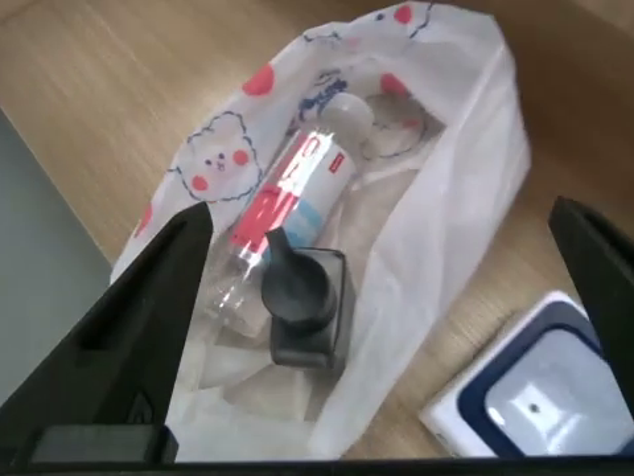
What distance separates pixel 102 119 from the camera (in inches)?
16.59

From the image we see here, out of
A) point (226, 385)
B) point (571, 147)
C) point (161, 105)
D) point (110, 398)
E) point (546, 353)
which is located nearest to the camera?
point (110, 398)

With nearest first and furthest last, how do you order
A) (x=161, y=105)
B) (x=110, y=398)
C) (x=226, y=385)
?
(x=110, y=398)
(x=226, y=385)
(x=161, y=105)

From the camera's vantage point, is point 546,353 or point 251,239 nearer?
point 546,353

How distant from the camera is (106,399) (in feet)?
0.228

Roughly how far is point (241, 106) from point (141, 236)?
0.384 feet

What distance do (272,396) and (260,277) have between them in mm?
80

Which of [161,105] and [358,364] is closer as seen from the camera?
[358,364]

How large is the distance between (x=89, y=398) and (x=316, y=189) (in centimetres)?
24.7

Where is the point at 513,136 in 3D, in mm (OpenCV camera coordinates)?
(123, -64, 262)

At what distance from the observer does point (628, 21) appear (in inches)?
14.29

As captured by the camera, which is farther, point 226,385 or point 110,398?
point 226,385

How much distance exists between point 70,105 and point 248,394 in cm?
33.6

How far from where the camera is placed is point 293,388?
0.963ft

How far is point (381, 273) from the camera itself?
0.865 feet

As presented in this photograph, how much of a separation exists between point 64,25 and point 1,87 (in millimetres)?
93

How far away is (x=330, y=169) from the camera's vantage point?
31.1cm

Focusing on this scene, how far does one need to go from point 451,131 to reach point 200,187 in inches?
6.74

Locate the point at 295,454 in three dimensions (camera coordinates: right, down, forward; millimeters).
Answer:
(-12, 119, 240)

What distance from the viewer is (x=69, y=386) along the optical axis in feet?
0.232

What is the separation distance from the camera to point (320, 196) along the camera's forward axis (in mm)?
308

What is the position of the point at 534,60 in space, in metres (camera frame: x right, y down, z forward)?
(0.200, -0.164, 0.382)

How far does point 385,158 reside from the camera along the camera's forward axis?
0.359 m
